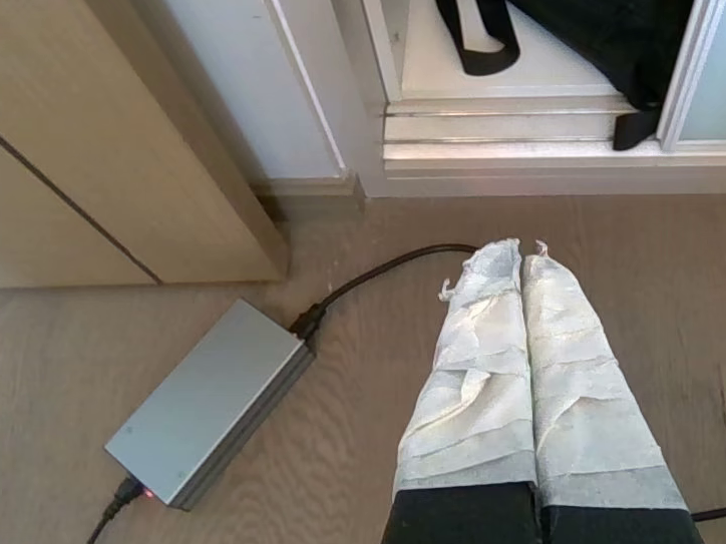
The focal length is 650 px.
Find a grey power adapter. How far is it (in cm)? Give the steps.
Position in the image: (176, 443)
Endpoints: (143, 483), (276, 323)
Size in the image = √((276 - 143)² + (483 - 323)²) = 208 px
Real size ≈ 21.9 cm
Depth = focal length · real size / size in the image = 650 · 21.9 / 208 = 68.4 cm
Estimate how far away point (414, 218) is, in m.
0.86
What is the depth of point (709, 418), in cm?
72.0
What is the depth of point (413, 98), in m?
0.85
